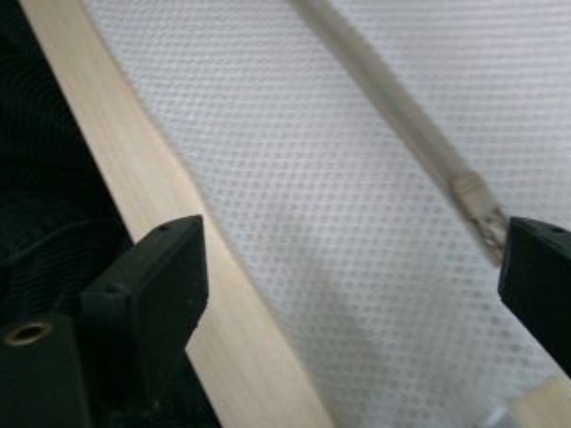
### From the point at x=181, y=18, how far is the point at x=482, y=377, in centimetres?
18.9 cm

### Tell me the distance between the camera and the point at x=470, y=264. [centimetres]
13.1 cm

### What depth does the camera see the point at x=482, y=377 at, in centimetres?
12.4 cm

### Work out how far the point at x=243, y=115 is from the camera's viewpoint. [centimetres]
16.2 cm

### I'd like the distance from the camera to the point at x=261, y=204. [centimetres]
15.3 cm

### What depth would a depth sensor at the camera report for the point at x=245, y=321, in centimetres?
14.6 cm

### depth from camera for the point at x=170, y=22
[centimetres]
17.8 cm

